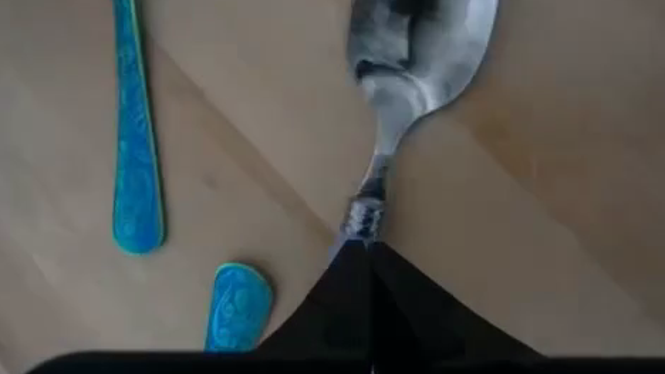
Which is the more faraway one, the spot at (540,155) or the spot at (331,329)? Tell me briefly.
The spot at (540,155), by depth.
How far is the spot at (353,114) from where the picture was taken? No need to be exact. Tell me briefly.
Close to 13 cm.
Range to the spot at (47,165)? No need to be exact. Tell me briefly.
The depth is 16 cm.
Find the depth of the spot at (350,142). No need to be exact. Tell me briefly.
Depth: 13 cm.
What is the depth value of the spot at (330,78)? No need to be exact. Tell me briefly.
Approximately 13 cm.
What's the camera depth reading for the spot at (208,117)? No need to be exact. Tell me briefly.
Looks like 14 cm.
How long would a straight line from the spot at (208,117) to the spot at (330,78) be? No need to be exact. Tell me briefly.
About 4 cm, straight-line.
